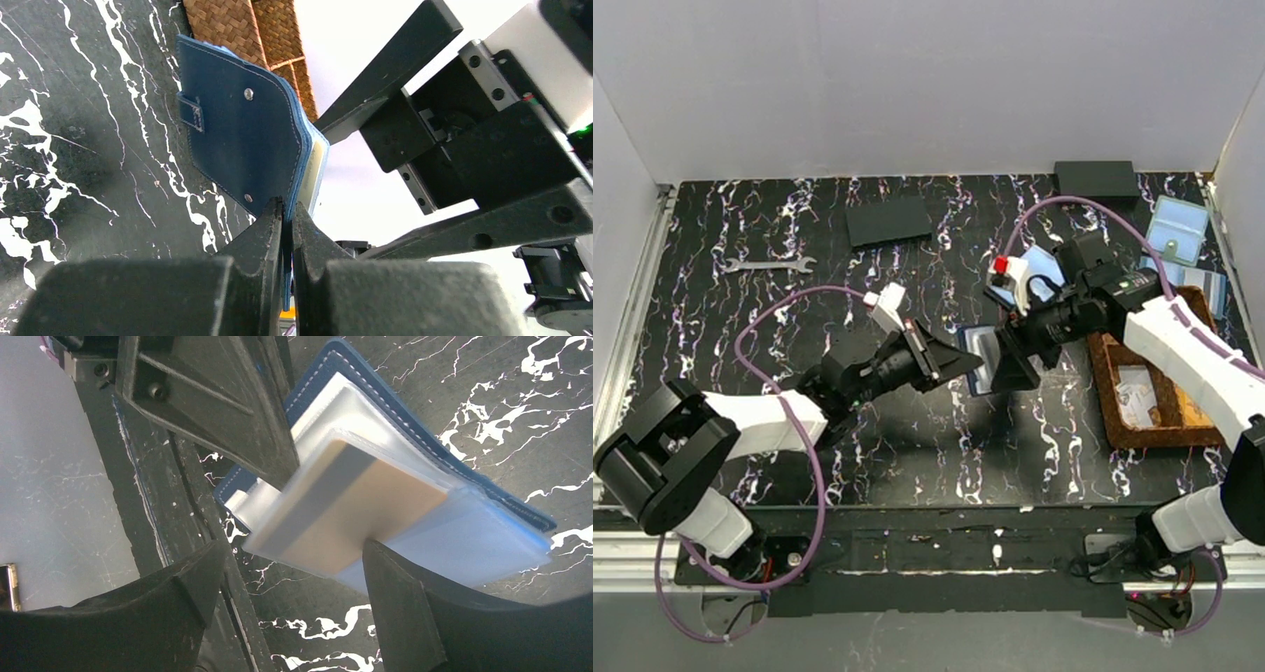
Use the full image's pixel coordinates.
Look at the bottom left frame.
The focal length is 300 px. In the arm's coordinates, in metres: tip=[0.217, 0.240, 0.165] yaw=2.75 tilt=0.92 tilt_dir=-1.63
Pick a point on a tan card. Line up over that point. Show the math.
Tan card: pixel (356, 501)
Where the gripper would land: (281, 542)
Gap right in the image ≈ 0.039 m
Gap up in the image ≈ 0.020 m
Image right, in the arm's axes = (cos(yaw), sin(yaw)) = (cos(2.75), sin(2.75)) = (-0.924, 0.382)
Image up, in the arm's axes = (-sin(yaw), cos(yaw)) = (-0.382, -0.924)
Move = gap right × image right + gap up × image up = 0.039 × (-0.924, 0.382) + 0.020 × (-0.382, -0.924) = (-0.044, -0.004) m
Goal = tip + move = (0.217, 0.240) + (-0.044, -0.004) = (0.173, 0.236) m
Distance to move = √((-0.044)² + (-0.004)²) = 0.044 m
Lined up before the move (within 0.02 m)? 0.044 ≥ 0.02, so no
